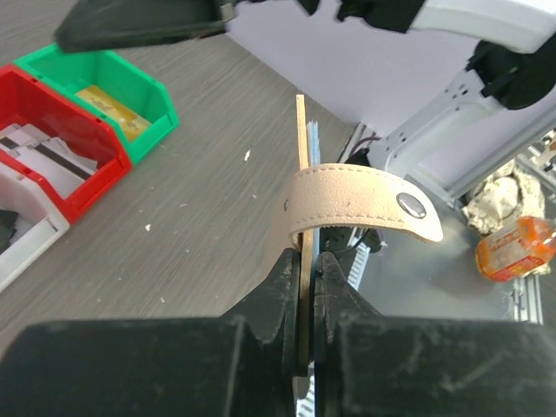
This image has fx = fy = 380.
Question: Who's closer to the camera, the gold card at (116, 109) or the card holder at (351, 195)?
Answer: The closer one is the card holder.

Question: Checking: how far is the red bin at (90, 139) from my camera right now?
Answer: Its depth is about 52.4 cm.

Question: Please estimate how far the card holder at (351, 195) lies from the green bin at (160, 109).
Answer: The distance is about 55.8 cm.

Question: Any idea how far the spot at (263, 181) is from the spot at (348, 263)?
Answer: It's about 21.0 cm.

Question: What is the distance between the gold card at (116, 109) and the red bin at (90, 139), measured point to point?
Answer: My estimate is 11.8 cm.

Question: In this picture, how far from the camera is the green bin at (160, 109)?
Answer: Approximately 60.6 cm.

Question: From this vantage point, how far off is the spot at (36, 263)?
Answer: The camera is 45.7 cm from the spot at (36, 263).

